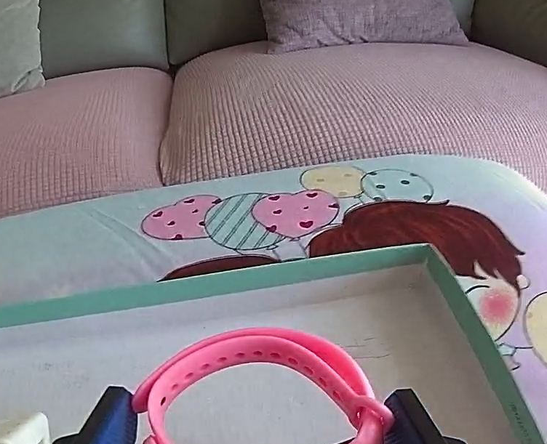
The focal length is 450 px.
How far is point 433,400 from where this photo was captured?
0.624 feet

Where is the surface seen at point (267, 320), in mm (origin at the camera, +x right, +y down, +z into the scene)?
(-3, 53, 235)

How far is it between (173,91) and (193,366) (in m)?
0.695

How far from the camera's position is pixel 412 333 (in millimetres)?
224

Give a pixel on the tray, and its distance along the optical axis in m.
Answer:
[173,291], 0.228 m

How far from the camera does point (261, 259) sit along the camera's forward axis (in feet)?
0.932

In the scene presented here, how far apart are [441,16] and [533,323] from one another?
767mm

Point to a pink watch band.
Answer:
[268,417]

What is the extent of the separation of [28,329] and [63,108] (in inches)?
19.20

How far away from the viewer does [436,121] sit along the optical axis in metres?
0.488

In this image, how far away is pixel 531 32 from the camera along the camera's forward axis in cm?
79.5

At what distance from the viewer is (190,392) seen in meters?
0.202

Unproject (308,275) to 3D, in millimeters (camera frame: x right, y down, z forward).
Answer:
(18, 28, 236)

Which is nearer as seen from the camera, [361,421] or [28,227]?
[361,421]

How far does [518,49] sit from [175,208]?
85.0cm

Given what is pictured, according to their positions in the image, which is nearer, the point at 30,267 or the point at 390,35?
the point at 30,267

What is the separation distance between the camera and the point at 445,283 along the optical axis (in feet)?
0.737

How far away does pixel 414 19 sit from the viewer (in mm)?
774

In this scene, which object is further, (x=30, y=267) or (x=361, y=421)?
(x=30, y=267)
